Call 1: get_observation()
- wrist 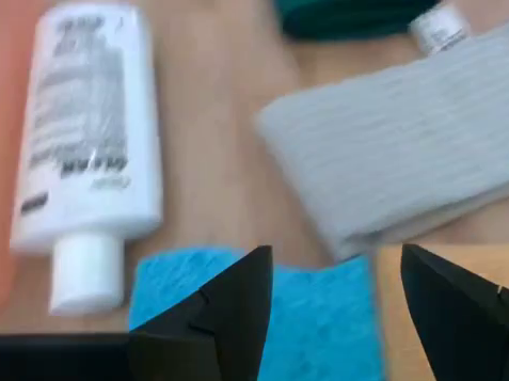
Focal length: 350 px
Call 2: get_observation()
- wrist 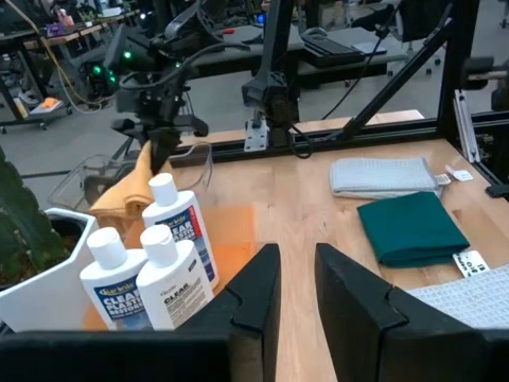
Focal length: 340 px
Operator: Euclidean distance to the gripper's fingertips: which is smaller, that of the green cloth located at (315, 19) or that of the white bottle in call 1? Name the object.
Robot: the white bottle
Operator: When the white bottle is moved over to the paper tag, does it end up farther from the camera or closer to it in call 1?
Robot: farther
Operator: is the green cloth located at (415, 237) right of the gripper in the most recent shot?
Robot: yes
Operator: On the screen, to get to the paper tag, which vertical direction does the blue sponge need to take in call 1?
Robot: up
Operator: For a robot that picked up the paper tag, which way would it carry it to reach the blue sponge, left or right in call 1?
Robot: left
